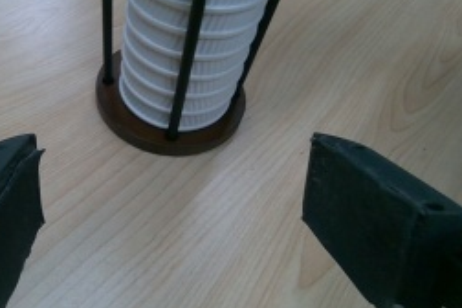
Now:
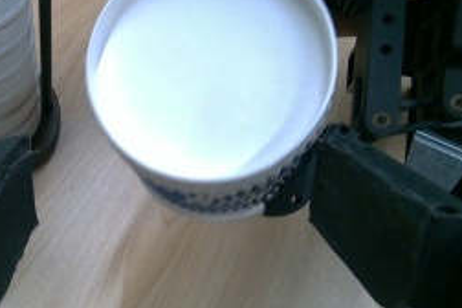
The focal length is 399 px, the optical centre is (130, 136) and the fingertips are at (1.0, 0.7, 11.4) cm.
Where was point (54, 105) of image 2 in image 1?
[241, 93]
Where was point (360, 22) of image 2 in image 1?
out of view
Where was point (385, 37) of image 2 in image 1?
out of view
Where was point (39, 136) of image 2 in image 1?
[227, 117]
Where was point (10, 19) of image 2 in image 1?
[254, 5]
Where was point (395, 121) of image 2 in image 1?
out of view
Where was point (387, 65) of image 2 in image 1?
out of view
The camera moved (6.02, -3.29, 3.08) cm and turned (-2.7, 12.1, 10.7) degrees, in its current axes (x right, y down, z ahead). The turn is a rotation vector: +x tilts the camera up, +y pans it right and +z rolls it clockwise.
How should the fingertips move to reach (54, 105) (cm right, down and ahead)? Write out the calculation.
Same point in image 1: (241, 93)
Lens distortion: small
With the camera's turn undone = (241, 93) rotated by (2.7, -12.1, -10.7) degrees = (144, 64)
Parallax in x = 144 - 54 = 90 px
Pixels from centre = 144 - 130 = 14 px
Depth = (focal length * move right - pixels from centre * move ahead) / parallax = (399 * 6.02 - 14 * 3.08) / 90 = (2401.98 - 43.12) / 90 = 2358.86 / 90 = 26.2 cm
Right of the camera = (x - centre x) * depth / focal length = (54 - 130) * 26.2 / 399 = -5.0 cm
Down from the camera = (y - centre y) * depth / focal length = (105 - 136) * 26.2 / 399 = -2.0 cm
From the fingertips = (right, down, depth) - fingertips = (-5.0, -2.0, 26.2) - (1.0, 0.7, 11.4) = (-6.0, -2.7, 14.8) cm
If I closed now, would that point be between the fingertips? no
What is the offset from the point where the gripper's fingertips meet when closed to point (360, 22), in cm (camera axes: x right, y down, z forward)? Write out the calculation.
Same point in image 1: out of view, so can't triangulate
Depth by eye ≈ 13.8 cm
Right of the camera = (x - centre x) * depth / focal length = (360 - 130) * 13.8 / 399 = 8.0 cm
Down from the camera = (y - centre y) * depth / focal length = (22 - 136) * 13.8 / 399 = -3.9 cm
From the fingertips = (right, down, depth) - fingertips = (8.0, -3.9, 13.8) - (1.0, 0.7, 11.4) = (7.0, -4.6, 2.4) cm
If I closed now, would that point be between the fingertips? no
